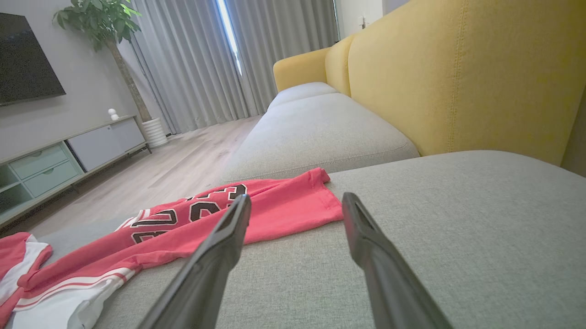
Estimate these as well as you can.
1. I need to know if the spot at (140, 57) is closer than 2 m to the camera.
no
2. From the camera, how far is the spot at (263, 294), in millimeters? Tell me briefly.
The range from the camera to the spot at (263, 294) is 208 mm.
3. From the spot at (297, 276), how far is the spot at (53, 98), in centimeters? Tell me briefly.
Measured point to point, the spot at (297, 276) and the spot at (53, 98) are 315 cm apart.
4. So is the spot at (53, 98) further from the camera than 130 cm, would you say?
yes
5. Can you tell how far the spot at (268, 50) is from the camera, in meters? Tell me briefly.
From the lens, the spot at (268, 50) is about 3.22 m away.
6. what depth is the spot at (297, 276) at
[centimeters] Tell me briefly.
The spot at (297, 276) lies at roughly 22 cm from the camera.
